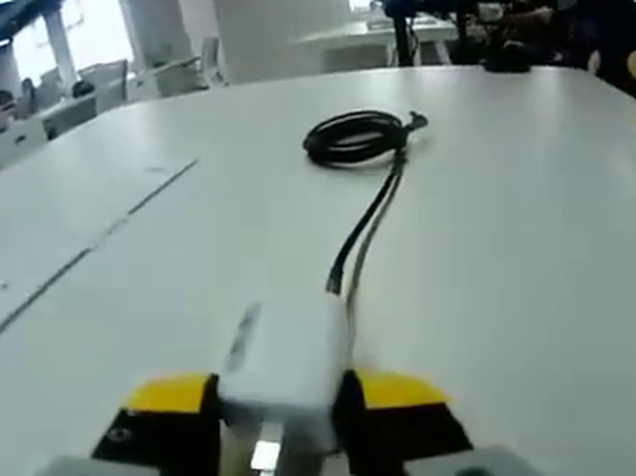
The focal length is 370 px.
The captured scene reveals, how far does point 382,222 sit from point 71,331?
19.9 cm

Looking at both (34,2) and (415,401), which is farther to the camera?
(34,2)

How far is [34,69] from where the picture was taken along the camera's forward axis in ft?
14.046

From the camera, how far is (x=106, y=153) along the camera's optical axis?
491 millimetres

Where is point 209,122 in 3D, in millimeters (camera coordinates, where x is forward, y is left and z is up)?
(530, 164, 177)

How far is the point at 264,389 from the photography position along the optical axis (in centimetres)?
9.6

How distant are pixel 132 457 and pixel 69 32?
6.692 metres

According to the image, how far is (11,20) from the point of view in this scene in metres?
3.599

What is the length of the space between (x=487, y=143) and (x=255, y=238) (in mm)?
224

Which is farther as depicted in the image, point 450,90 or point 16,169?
point 16,169

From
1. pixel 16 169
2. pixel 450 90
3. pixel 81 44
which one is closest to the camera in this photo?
pixel 450 90

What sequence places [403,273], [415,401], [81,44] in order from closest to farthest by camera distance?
[415,401] < [403,273] < [81,44]

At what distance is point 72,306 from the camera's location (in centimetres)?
19.4

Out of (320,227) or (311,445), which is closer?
(311,445)

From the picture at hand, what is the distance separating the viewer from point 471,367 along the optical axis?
13.2 centimetres

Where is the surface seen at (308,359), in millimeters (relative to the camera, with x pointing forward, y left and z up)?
(105, 2, -36)

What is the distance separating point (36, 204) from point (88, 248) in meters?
0.206

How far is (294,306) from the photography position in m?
0.125

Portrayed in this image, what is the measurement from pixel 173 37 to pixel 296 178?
4.175 meters

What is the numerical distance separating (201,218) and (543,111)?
39.3 centimetres

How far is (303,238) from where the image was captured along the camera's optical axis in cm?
22.8

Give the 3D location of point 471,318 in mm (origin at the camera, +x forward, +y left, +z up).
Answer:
(153, -69, -37)

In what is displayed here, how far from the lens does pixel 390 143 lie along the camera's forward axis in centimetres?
29.7
